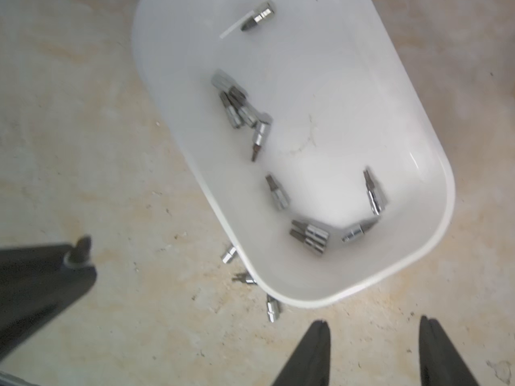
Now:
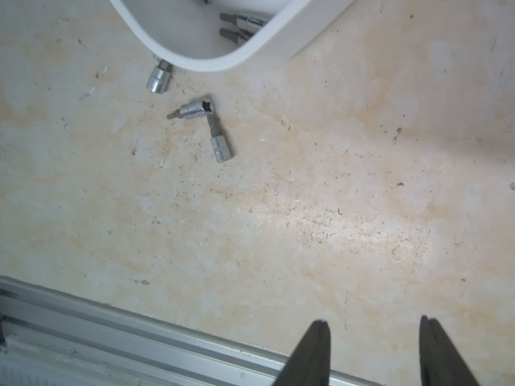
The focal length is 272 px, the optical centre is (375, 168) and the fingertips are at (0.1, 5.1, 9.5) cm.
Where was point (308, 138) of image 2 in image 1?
[342, 310]
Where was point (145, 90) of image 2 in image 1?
[216, 256]
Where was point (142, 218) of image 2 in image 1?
[189, 350]
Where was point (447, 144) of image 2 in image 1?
[445, 327]
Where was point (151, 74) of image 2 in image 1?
[226, 249]
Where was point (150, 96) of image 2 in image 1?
[218, 260]
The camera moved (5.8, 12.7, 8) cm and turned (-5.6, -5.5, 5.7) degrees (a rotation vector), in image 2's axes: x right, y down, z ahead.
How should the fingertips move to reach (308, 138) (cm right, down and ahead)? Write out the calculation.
Match in image 1: (342, 310)
Lens distortion: small, but non-square pixels can throw off triangulation
Depth by eye ≈ 20.6 cm
Right of the camera = (x - centre x) · depth / focal length = (308 - 375) · 20.6 / 272 = -5.1 cm
Down from the camera = (y - centre y) · depth / focal length = (138 - 168) · 20.6 / 272 = -2.3 cm
Offset = (right, down, depth) - fingertips = (-5.1, -2.3, 20.6) - (0.1, 5.1, 9.5) = (-5.2, -7.4, 11.1) cm
Between the fingers? no
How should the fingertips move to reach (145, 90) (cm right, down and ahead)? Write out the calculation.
Match in image 1: (216, 256)
Lens distortion: small, but non-square pixels can throw off triangulation
Depth by eye ≈ 22.0 cm
Right of the camera ≈ -18.6 cm
Down from the camera ≈ -5.9 cm
Offset = (right, down, depth) - fingertips = (-18.6, -5.9, 22.0) - (0.1, 5.1, 9.5) = (-18.7, -11.0, 12.5) cm
Between the fingers? no
